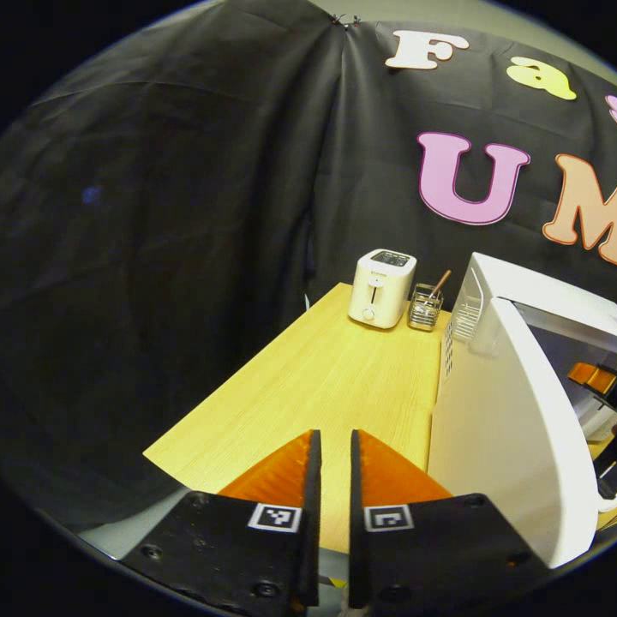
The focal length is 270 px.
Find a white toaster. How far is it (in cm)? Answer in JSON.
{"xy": [381, 287], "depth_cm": 60.0}
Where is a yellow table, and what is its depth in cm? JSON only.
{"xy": [325, 386], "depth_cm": 44.5}
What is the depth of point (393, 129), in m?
0.65
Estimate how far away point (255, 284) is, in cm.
77.1
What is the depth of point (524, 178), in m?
0.54
